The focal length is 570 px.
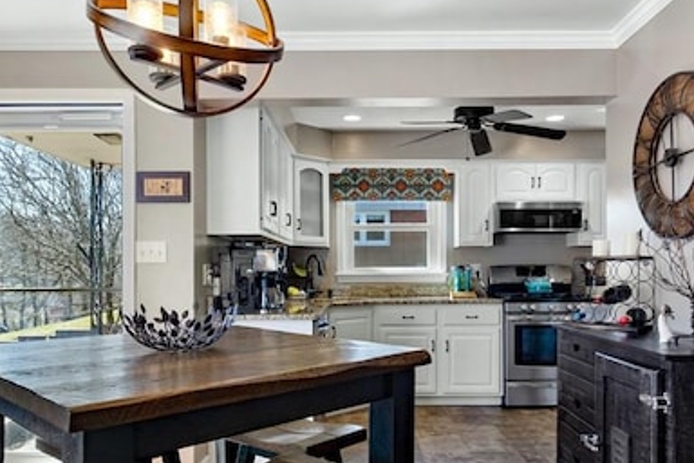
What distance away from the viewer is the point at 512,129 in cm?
404

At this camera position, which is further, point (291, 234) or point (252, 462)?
point (291, 234)

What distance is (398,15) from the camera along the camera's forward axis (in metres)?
2.95

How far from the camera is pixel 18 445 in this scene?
342cm

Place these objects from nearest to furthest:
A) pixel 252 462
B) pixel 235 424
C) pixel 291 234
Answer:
pixel 235 424, pixel 252 462, pixel 291 234

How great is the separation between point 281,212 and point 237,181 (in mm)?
814

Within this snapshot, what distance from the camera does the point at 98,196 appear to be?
3621 millimetres

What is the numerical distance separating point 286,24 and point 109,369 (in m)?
2.23

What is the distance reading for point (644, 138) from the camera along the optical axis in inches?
108

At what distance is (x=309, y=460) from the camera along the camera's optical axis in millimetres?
1525

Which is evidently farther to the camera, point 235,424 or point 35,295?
point 35,295

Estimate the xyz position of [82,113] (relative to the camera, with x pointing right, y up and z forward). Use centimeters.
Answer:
(-150, 66, 339)

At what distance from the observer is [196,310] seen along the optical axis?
322cm

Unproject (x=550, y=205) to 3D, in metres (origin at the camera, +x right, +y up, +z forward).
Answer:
(1.86, 0.23, 5.26)

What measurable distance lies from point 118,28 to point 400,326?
150 inches

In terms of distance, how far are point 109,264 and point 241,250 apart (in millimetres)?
856

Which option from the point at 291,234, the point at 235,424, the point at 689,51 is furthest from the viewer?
the point at 291,234

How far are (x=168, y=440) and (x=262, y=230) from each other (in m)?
2.53

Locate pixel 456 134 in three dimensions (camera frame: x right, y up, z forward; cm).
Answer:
(104, 90, 552)

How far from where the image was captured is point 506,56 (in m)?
3.19

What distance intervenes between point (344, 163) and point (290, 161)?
77cm

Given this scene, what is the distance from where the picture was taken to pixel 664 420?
1.77 meters

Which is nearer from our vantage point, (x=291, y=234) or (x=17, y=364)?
(x=17, y=364)
